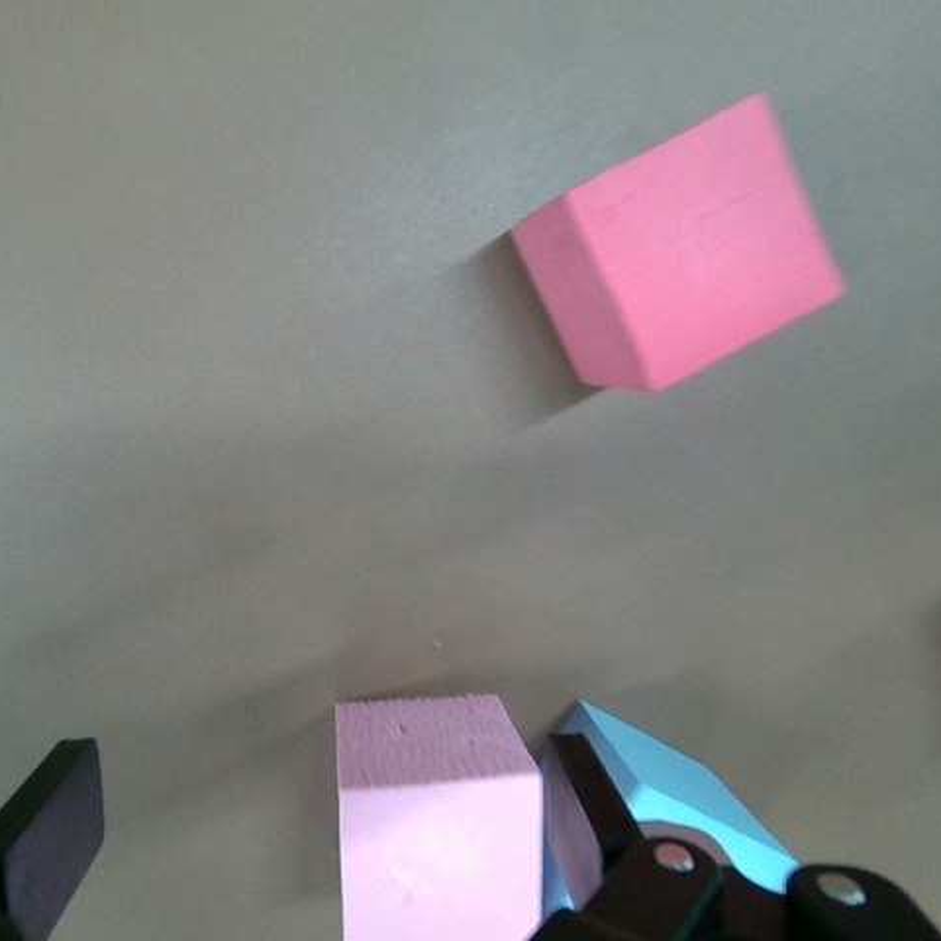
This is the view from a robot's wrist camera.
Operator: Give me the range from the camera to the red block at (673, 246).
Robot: 20.3 centimetres.
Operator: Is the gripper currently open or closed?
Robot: It is open.
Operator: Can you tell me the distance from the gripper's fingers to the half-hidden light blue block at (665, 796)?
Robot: 12.8 centimetres.
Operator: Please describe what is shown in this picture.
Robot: The picture shows several coloured blocks on a plain grey surface, with the black fingers of a gripper visible along the lower edge.
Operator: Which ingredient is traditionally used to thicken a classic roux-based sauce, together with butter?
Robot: Wheat flour
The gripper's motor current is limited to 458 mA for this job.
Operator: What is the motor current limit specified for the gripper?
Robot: 458 mA
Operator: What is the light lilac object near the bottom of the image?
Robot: It is a block with a rough-textured side.
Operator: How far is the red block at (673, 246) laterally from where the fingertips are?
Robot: Right by 9.2 centimetres.
